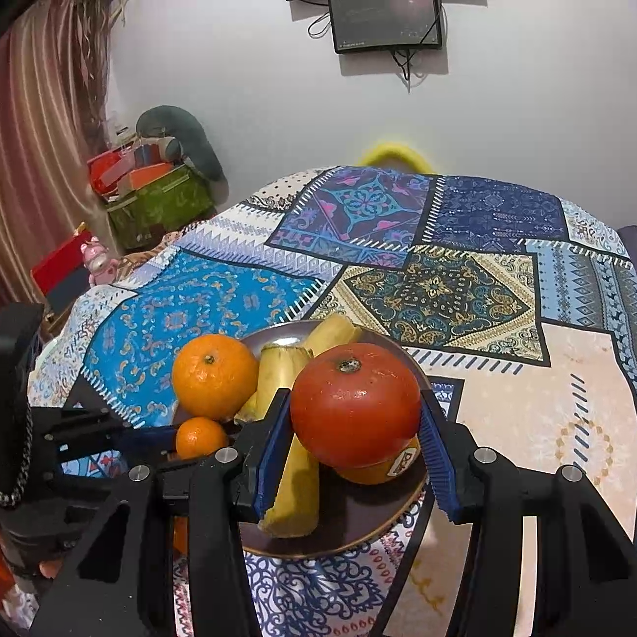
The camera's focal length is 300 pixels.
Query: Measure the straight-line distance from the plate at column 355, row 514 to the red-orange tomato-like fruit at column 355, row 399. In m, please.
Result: 0.099 m
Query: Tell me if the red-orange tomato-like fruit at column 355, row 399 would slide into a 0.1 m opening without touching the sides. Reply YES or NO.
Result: YES
